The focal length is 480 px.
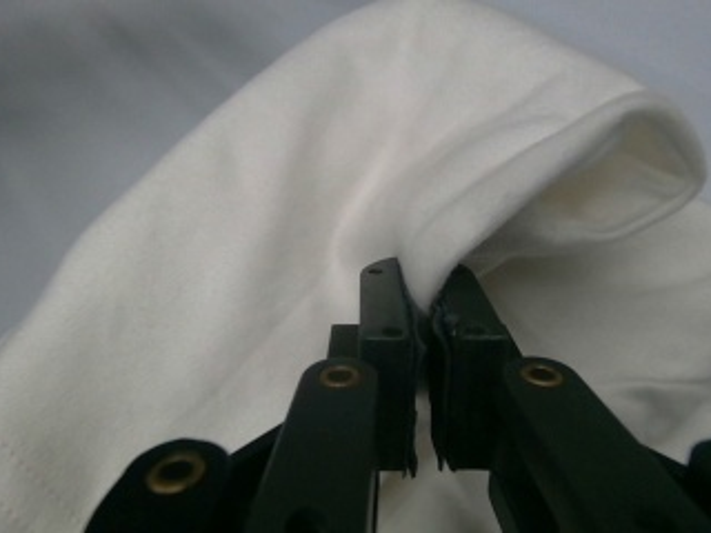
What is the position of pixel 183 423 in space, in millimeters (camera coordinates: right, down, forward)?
(-42, 39, 120)

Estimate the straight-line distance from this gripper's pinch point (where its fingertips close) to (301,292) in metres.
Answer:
0.03

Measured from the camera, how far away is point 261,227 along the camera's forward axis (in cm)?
13.2

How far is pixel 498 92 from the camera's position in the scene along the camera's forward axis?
4.47 inches

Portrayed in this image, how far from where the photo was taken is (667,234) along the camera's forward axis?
11.6 centimetres

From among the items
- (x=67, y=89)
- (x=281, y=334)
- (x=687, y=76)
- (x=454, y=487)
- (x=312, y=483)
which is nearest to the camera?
(x=312, y=483)

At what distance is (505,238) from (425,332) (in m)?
0.03

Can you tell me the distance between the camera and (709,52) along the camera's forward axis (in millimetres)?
153

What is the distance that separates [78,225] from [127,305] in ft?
0.22

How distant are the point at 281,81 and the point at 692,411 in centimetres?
13.4

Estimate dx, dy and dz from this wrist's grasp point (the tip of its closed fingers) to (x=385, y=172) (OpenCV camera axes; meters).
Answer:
(-0.005, -0.034, 0.019)

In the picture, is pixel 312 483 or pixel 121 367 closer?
pixel 312 483

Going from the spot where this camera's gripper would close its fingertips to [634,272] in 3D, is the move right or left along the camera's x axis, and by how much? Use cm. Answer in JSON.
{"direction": "right", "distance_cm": 5.4}

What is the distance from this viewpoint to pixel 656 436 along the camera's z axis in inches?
3.75

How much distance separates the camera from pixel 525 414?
6.2 cm

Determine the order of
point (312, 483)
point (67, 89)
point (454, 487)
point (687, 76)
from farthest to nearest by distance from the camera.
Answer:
point (67, 89) → point (687, 76) → point (454, 487) → point (312, 483)

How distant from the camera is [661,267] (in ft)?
0.37

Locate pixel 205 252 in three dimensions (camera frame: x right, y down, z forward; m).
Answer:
(-0.041, -0.004, 0.133)

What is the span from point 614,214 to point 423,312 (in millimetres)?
51

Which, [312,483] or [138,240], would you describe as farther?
[138,240]

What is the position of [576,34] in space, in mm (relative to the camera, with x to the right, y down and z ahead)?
(79, -83, 169)

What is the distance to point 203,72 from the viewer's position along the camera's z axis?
0.684 feet

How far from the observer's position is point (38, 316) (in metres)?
0.13

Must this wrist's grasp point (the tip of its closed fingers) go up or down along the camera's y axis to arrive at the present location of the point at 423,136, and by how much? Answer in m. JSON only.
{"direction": "up", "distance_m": 0.043}

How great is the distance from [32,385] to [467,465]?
112 millimetres

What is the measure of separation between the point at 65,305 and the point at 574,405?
0.13 metres

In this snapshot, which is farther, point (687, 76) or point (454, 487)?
point (687, 76)
